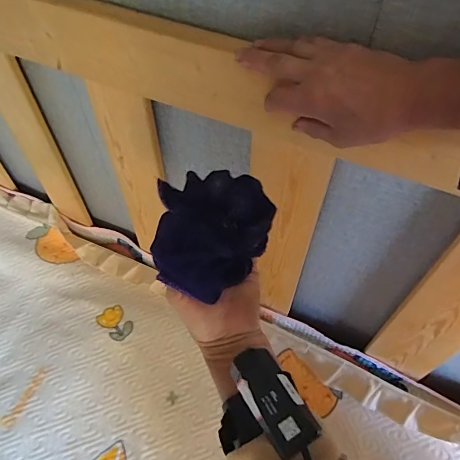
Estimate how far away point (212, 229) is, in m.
0.320
